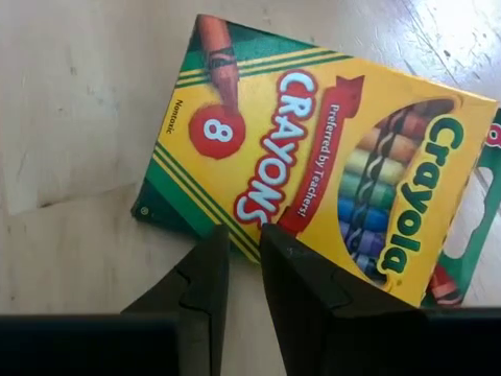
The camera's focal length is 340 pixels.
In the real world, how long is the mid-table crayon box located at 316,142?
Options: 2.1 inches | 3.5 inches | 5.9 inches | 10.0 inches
3.5 inches
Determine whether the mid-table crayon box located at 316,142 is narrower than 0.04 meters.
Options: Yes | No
No
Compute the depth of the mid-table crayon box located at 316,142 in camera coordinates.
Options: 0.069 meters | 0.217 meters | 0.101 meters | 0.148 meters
0.101 meters
